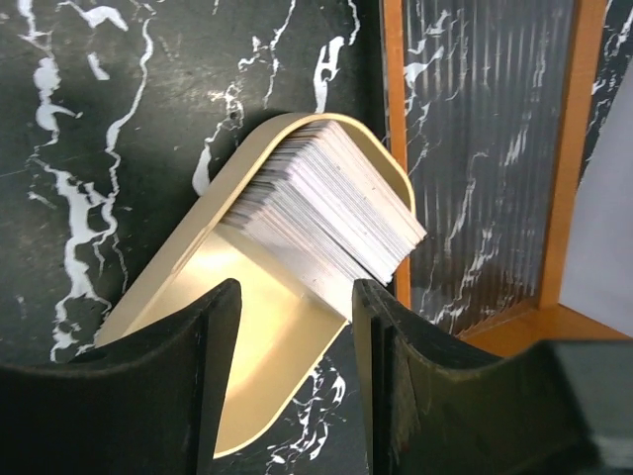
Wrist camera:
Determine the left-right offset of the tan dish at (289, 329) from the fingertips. 0.009 meters to the left
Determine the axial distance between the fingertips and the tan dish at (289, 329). 0.031 meters
